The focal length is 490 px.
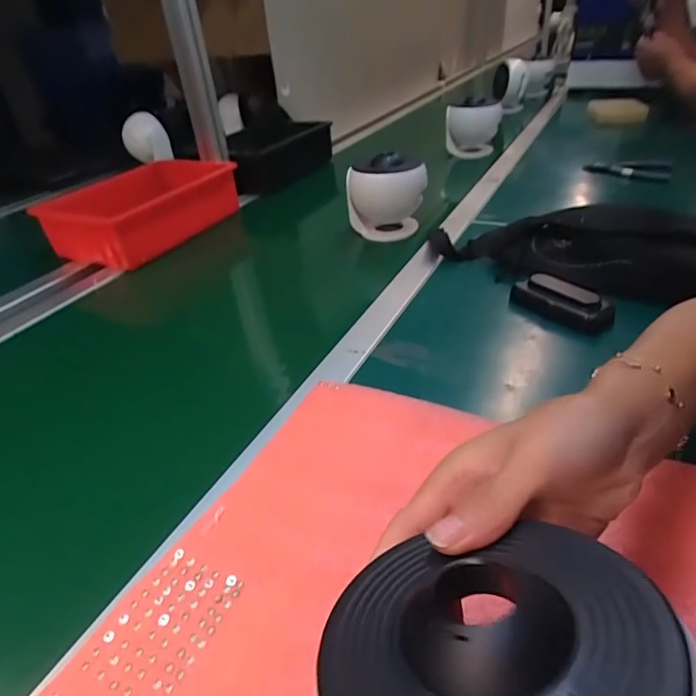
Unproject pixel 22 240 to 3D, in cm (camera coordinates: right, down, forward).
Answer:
(-96.2, -31.8, 144.7)

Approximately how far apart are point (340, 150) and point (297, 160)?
32.6cm

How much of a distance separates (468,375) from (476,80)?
1.522 metres

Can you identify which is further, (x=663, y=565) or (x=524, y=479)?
(x=663, y=565)

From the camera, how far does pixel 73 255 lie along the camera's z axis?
804 millimetres

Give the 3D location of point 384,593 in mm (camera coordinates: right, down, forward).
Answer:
(13, 87, 173)

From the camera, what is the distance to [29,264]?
58.27 inches

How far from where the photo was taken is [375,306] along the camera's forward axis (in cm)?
55.0

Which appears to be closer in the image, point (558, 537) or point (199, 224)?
point (558, 537)

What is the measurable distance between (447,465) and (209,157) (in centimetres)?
95.3

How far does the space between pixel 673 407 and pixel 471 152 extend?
3.026ft

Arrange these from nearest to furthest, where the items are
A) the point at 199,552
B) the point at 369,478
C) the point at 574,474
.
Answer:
1. the point at 574,474
2. the point at 199,552
3. the point at 369,478

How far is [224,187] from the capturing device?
36.21 inches

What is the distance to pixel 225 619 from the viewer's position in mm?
291

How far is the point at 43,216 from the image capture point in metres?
0.769

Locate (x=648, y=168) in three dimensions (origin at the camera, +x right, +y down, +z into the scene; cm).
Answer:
(51.0, -30.5, 83.0)

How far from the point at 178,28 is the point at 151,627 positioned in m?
1.017

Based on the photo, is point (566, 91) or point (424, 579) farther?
point (566, 91)

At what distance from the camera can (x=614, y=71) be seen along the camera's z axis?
4.522ft

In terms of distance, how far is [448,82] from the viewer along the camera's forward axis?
4.638 ft

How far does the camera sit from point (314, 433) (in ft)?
1.357

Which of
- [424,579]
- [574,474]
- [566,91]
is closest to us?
[424,579]

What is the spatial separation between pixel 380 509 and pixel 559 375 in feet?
0.791
